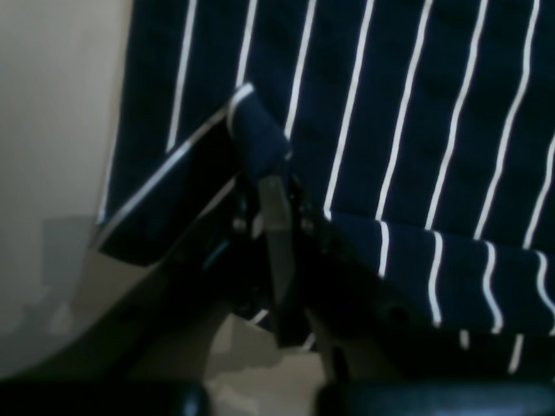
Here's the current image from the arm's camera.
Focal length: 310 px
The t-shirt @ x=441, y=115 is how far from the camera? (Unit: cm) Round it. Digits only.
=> 16
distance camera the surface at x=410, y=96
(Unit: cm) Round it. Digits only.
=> 16
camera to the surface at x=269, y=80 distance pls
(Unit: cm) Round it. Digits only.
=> 15
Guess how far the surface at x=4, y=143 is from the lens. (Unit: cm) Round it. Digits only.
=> 14
